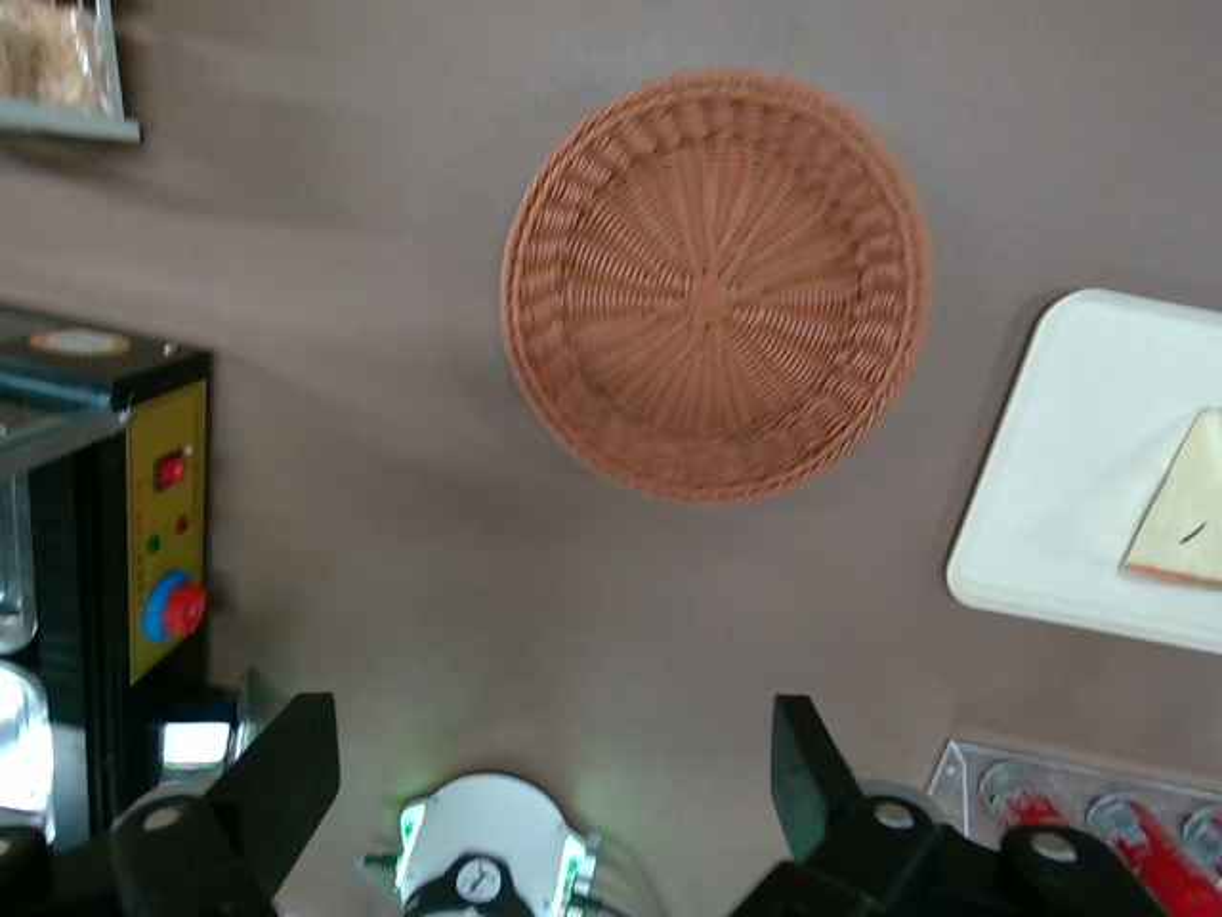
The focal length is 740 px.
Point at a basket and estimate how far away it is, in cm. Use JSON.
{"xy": [715, 276], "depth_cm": 54.2}
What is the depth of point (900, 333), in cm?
51.2
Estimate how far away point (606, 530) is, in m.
0.63
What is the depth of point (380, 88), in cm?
52.8
